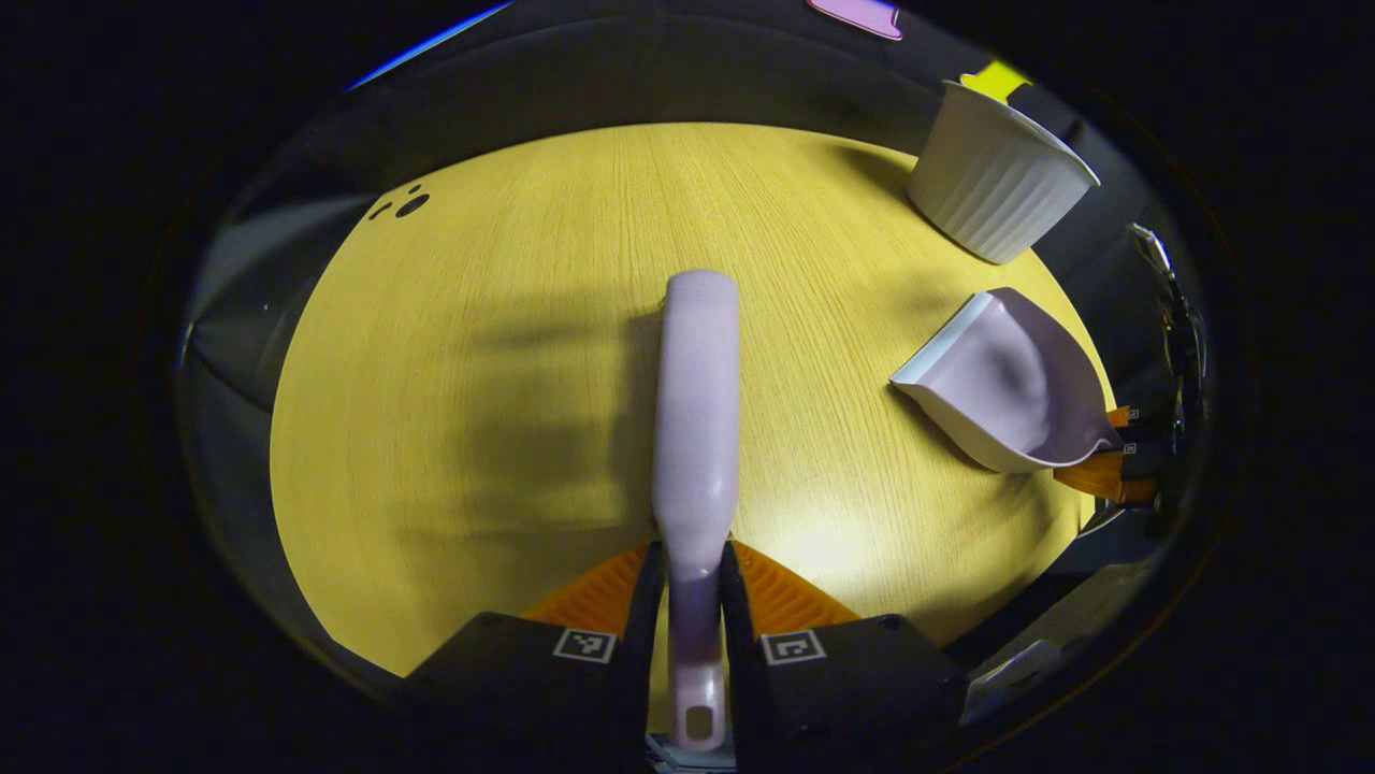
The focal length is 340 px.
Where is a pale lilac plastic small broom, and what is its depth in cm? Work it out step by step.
Location: (696, 430)
Opposite edges: (654, 518), (733, 519)
Size in pixels = sqrt((733 - 654)^2 + (519 - 518)^2) = 79 px
Actual size ≈ 2.6 cm
Distance = focal length * actual size / size in pixels = 340 * 2.6 / 79 = 11.2 cm
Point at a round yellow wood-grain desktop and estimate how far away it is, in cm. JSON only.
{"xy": [483, 430], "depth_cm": 17.5}
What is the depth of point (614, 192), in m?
0.250
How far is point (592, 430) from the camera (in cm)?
17.9
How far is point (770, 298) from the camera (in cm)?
21.6
